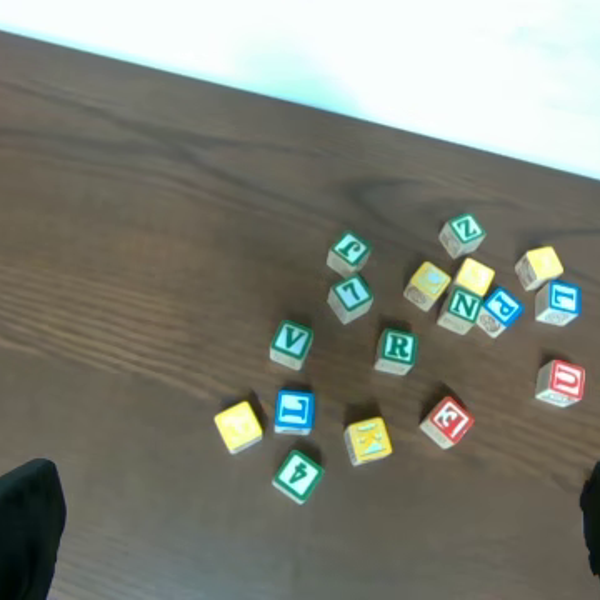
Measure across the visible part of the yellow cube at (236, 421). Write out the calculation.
True size: about 3.2 cm
Edge pixels: (230, 409), (248, 445)
Size in the image = sqrt((248 - 230)^2 + (445 - 409)^2) = 40 px
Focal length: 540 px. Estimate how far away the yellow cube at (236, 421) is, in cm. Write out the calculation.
Depth = focal length * true size / size in the image = 540 * 3.2 / 40 = 43.2 cm
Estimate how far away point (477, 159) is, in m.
0.612
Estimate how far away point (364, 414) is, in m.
0.482
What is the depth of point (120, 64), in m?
0.624
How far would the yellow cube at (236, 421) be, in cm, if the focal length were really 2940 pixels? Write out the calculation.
Depth = focal length * true size / size in the image = 2940 * 3.2 / 40 = 235.2 cm
